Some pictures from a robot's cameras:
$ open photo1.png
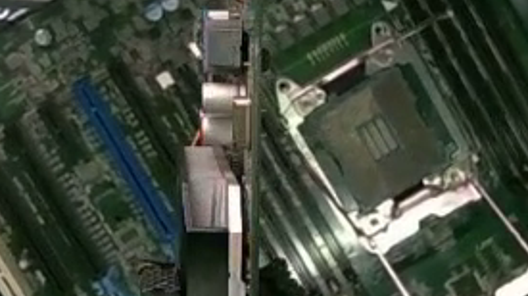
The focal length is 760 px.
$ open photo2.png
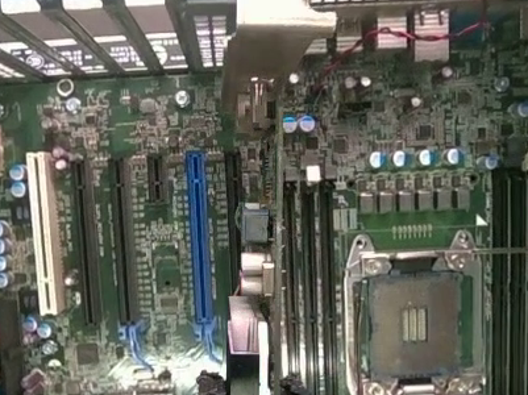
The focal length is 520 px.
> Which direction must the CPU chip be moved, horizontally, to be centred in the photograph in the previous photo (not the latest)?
Left.
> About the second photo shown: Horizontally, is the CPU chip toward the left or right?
Right.
